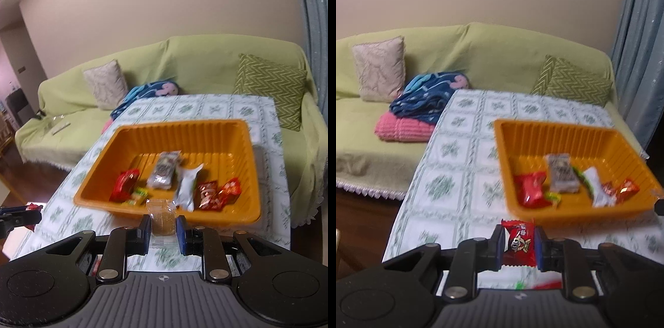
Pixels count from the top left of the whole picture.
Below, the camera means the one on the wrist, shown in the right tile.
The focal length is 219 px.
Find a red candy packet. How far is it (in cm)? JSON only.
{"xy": [519, 243], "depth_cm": 14.2}
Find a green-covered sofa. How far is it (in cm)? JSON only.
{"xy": [336, 137], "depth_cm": 88.2}
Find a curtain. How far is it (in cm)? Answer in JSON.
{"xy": [650, 50], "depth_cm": 88.8}
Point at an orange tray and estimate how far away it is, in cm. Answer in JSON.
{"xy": [514, 132], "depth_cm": 39.2}
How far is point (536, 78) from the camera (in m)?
1.193
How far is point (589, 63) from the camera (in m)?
1.156
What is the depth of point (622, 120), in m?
1.064
